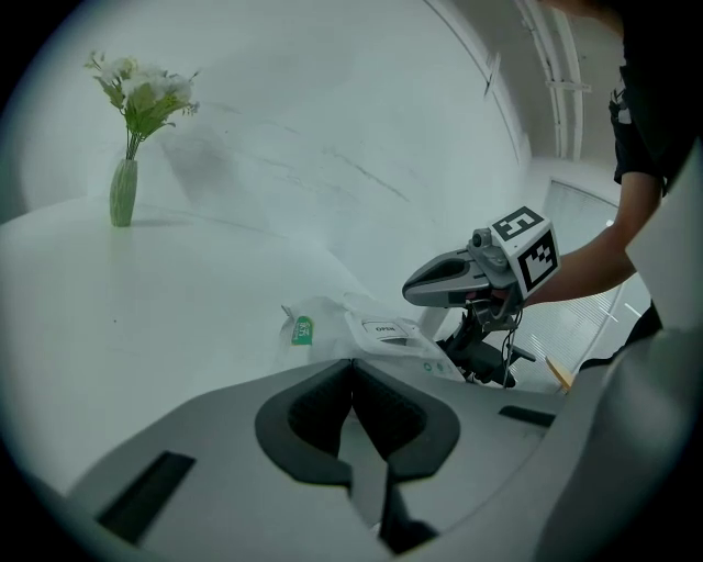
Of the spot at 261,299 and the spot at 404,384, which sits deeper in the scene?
The spot at 261,299.

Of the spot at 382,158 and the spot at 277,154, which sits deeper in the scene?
The spot at 382,158.

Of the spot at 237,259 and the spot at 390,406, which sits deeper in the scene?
The spot at 237,259.

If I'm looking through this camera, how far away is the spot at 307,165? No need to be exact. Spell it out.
Forty-eight centimetres.

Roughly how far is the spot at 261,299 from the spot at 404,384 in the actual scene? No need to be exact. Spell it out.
Twenty-two centimetres.

